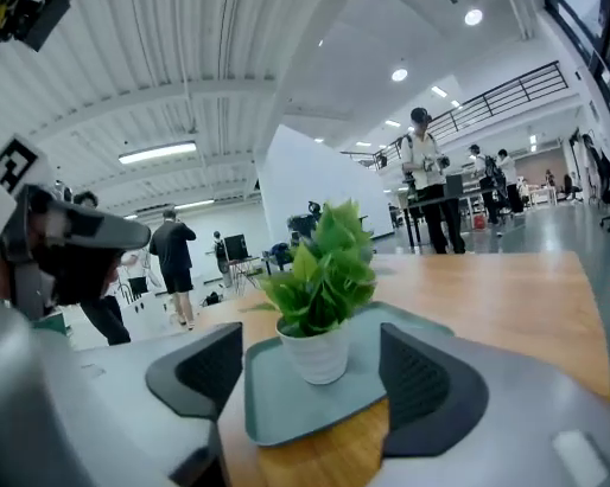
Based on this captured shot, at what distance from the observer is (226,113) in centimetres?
206.8

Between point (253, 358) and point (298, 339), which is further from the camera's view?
point (253, 358)

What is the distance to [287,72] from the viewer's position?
54.79 inches

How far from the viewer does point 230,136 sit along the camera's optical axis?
267.3cm

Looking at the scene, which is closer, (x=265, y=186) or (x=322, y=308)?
(x=322, y=308)

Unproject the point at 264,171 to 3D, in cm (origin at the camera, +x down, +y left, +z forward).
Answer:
(-140.4, 80.4, 329.2)

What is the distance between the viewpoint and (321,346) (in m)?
0.212

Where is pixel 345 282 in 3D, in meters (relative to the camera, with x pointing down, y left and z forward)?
(0.049, -0.050, 0.215)

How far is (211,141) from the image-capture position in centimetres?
263.7

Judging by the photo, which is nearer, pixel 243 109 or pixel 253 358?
pixel 253 358

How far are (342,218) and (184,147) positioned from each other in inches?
109.95

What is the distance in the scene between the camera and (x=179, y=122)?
190.9 centimetres

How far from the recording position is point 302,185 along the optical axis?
3.894 meters

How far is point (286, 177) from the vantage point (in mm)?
3695

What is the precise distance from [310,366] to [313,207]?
2446 millimetres

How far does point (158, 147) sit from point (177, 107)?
0.613 metres

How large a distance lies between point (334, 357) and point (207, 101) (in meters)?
2.768
